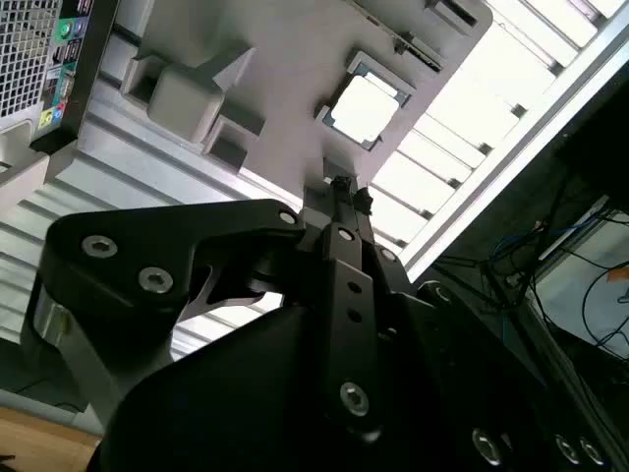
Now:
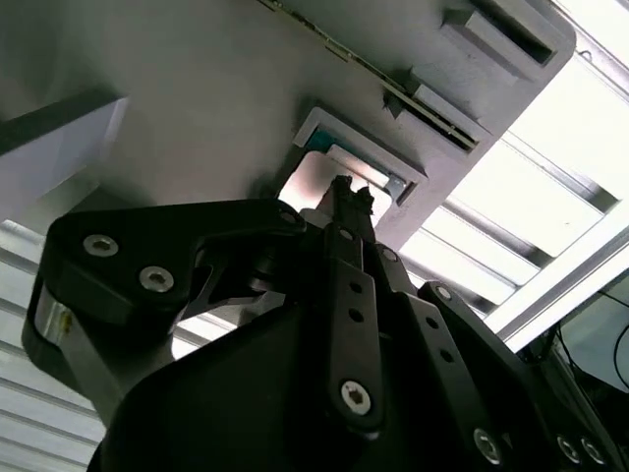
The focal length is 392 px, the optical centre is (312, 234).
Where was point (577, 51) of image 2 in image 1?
[497, 22]
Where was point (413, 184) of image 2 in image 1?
[410, 95]
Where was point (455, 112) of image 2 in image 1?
[432, 51]
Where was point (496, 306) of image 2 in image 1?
[460, 183]
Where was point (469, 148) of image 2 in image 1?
[439, 70]
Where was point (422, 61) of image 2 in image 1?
[415, 27]
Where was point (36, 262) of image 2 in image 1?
[176, 155]
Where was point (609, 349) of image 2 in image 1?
[578, 305]
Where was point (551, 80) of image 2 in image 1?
[481, 37]
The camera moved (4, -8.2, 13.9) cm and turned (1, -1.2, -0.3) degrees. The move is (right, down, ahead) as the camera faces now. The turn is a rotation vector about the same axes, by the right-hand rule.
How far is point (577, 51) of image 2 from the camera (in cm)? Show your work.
In image 1: (497, 22)
Lens distortion: small
With the camera's turn undone = (497, 22) rotated by (-1, 1.2, 0.3) degrees = (506, 30)
Parallax in x = 506 − 577 = -71 px
Pixels from centre = 506 − 312 = 194 px
Depth = (focal length × move right − pixels from centre × move ahead) ÷ parallax = (392 × 4 − 194 × 13.9) ÷ (-71) = (1568 − 2696.6) ÷ (-71) = -1128.6 ÷ (-71) = 15.9 cm
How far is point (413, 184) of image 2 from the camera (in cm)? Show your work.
In image 1: (410, 95)
Lens distortion: small
With the camera's turn undone = (410, 95) rotated by (-1, 1.2, 0.3) degrees = (419, 102)
Parallax in y = 102 − 184 = -82 px
Pixels from centre = 102 − 234 = -132 px
Depth = (focal length × move down − pixels from centre × move ahead) ÷ parallax = (392 × (-8.2) − (-132) × 13.9) ÷ (-82) = (-3214.4 − (-1834.8)) ÷ (-82) = -1379.6 ÷ (-82) = 16.8 cm
